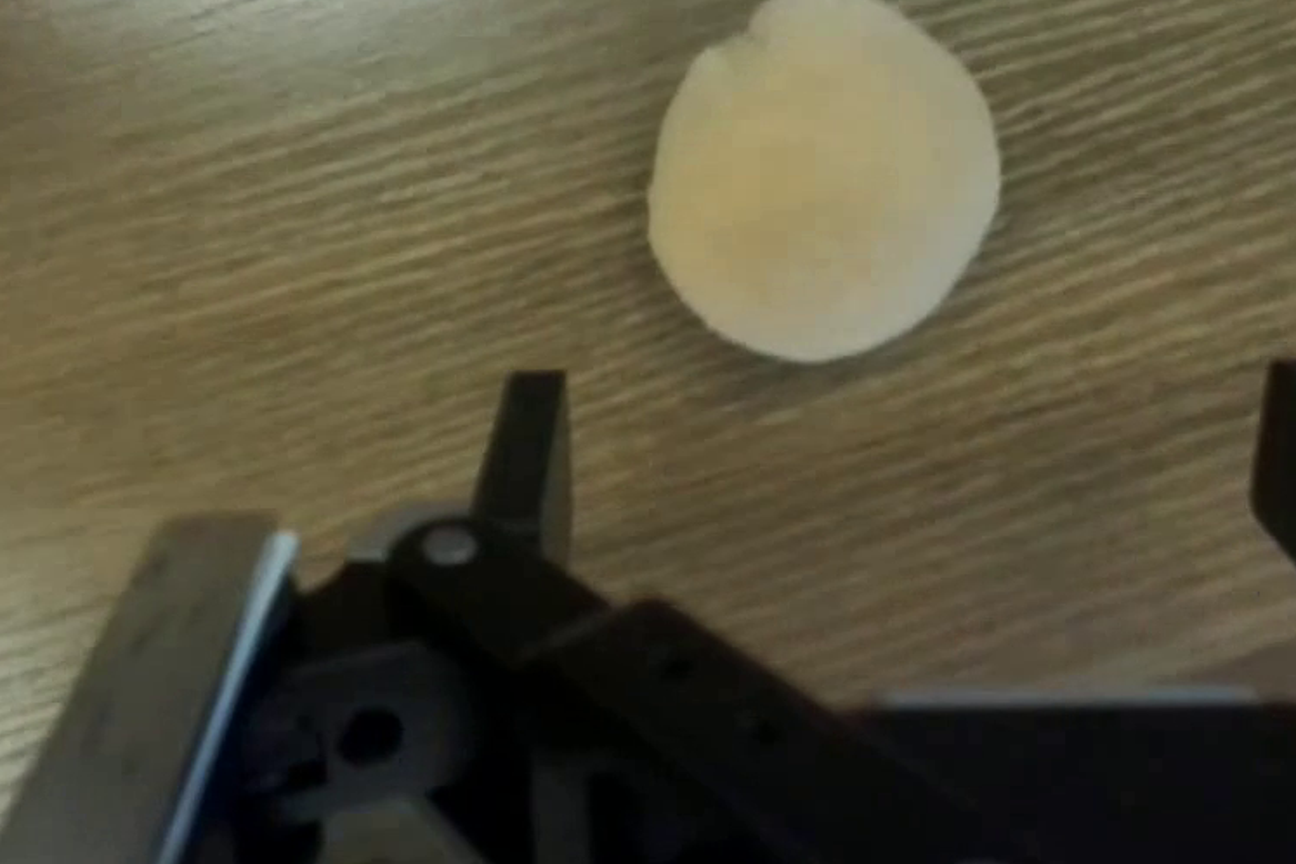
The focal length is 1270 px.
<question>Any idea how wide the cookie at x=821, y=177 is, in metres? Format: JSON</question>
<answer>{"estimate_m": 0.055}</answer>
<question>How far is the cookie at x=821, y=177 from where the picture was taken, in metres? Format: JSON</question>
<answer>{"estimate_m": 0.204}</answer>
